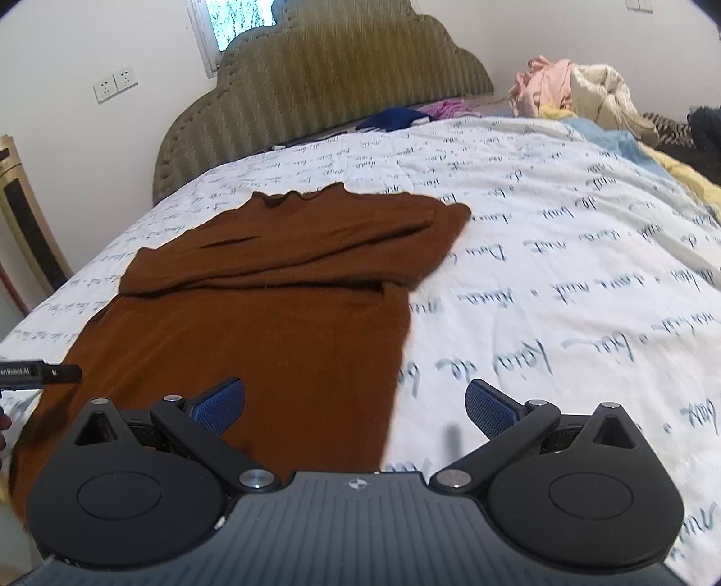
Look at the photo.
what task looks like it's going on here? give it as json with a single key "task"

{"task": "folding a garment on a bed"}

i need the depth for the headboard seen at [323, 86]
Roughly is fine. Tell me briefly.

1251 millimeters.

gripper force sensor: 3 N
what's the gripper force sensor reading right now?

the gripper force sensor reads 3 N.

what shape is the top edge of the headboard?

curved, with stepped scallops

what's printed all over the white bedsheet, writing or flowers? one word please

writing

